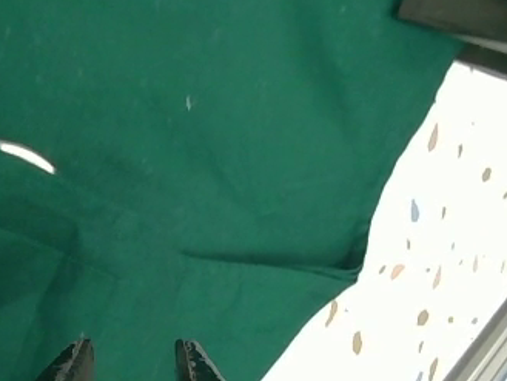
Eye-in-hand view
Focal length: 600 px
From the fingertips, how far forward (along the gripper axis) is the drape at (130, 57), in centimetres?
Still 12.8 centimetres.
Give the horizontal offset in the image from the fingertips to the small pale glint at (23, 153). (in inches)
Probably 1.6 inches left.
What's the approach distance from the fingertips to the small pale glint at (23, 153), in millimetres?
82 millimetres.
